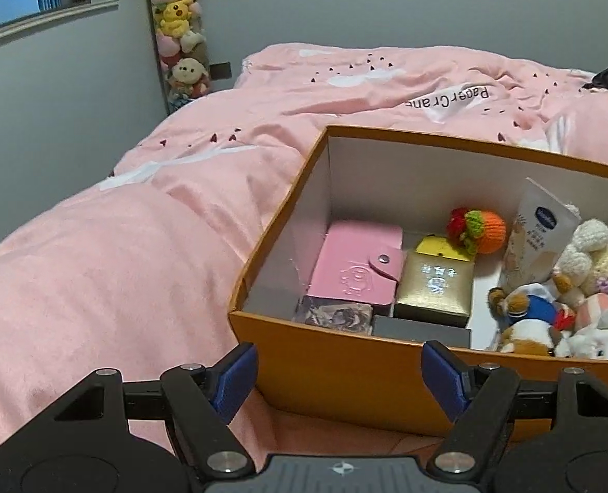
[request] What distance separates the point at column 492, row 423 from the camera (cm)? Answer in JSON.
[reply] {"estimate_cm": 7}
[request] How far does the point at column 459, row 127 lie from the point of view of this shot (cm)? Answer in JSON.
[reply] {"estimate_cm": 46}
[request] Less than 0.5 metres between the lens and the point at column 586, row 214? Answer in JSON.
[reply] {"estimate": true}
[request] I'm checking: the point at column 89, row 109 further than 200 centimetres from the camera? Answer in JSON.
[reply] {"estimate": false}
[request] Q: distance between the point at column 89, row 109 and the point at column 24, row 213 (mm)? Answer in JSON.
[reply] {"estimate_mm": 543}
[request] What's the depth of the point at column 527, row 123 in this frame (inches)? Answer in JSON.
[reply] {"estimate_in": 21}
